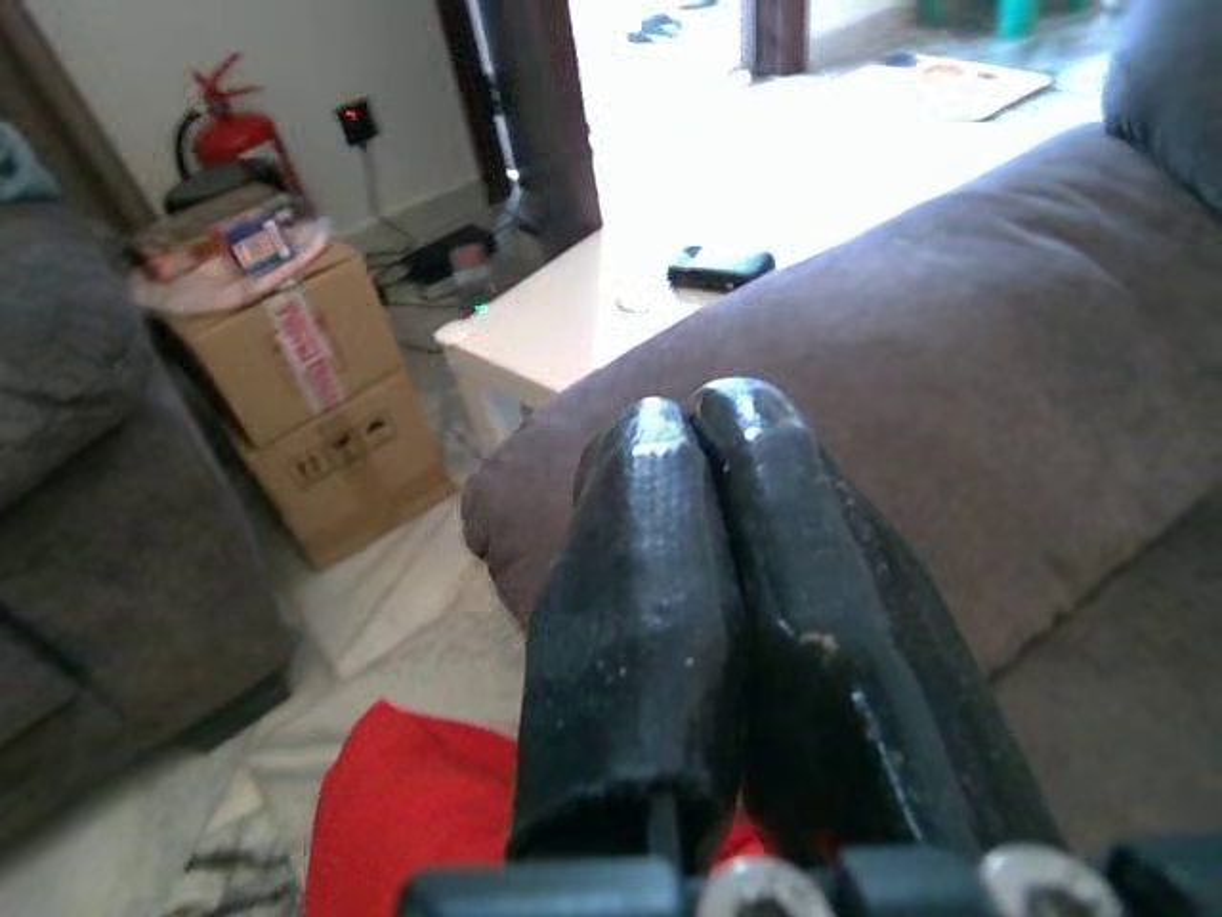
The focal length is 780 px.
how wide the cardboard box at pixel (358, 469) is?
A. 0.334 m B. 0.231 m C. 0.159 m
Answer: B
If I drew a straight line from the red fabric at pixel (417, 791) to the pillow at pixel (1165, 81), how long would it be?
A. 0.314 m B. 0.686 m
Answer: B
